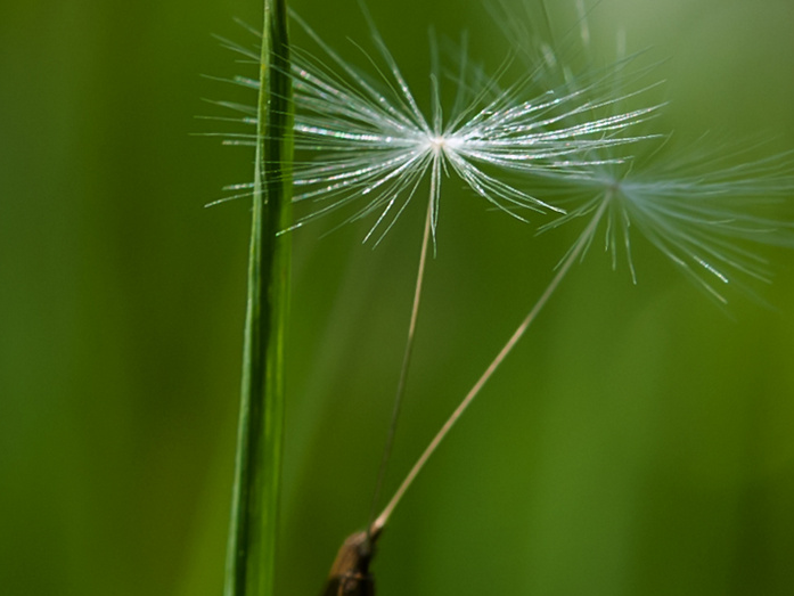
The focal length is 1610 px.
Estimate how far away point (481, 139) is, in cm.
4.6
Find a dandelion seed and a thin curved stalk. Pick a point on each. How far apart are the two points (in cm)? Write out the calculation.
Dandelion seed: pixel (404, 144), depth ≈ 4.6 cm
Thin curved stalk: pixel (260, 435), depth ≈ 3.8 cm
Difference in the image plane ≈ 0.8 cm
Depth difference = 4.6 − 3.8 = 0.8 cm
Total distance = √(difference in the image plane² + depth difference²) = √(0.8² + 0.8²) = 1.1 cm
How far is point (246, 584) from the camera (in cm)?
3.8
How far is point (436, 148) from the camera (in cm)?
4.6
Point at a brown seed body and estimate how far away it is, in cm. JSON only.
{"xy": [351, 594], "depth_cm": 4.2}
